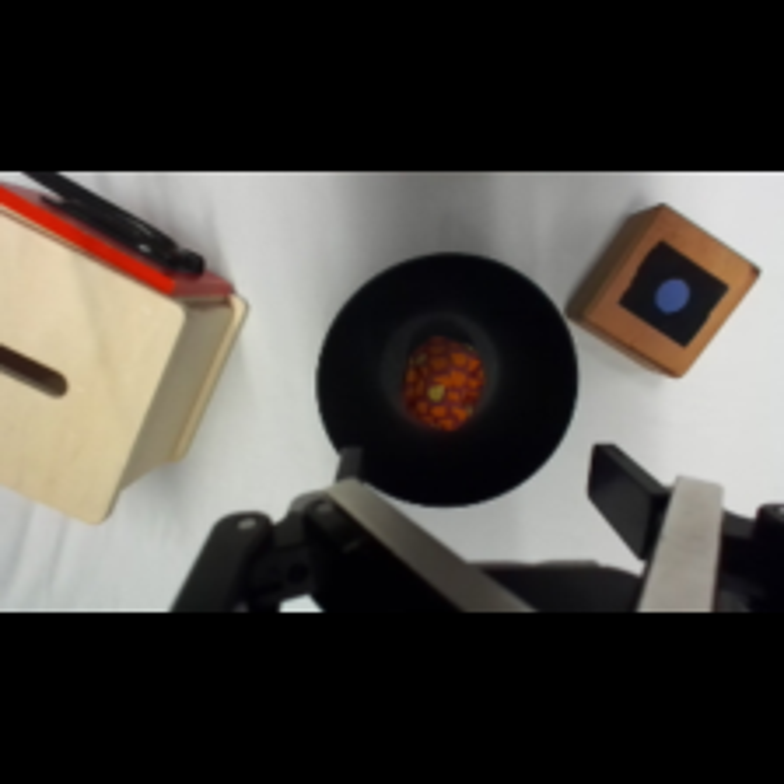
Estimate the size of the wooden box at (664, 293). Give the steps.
Real size ~ 9.1 cm
Opposite edges: (606, 252), (715, 328)
Apparent size = sqrt((715 - 606)**2 + (328 - 252)**2) = 133 px
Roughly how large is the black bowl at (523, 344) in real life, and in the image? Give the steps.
Real size ~ 17.3 cm
Opposite edges: (320, 381), (575, 381)
Apparent size = 575 - 320 = 255 px
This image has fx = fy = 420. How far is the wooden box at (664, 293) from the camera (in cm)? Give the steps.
Distance from the camera = focal length * real size / apparent size = 420 * 9.1 / 133 = 28.7 cm
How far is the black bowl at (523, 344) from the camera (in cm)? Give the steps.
Distance from the camera = focal length * real size / apparent size = 420 * 17.3 / 255 = 28.5 cm
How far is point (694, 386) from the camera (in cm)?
34.1
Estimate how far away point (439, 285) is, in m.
0.30
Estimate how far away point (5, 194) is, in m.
0.23
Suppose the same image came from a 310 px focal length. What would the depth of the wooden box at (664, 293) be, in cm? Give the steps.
Distance from the camera = focal length * real size / apparent size = 310 * 9.1 / 133 = 21.2 cm
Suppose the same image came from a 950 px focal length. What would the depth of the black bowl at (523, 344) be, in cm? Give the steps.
Distance from the camera = focal length * real size / apparent size = 950 * 17.3 / 255 = 64.5 cm
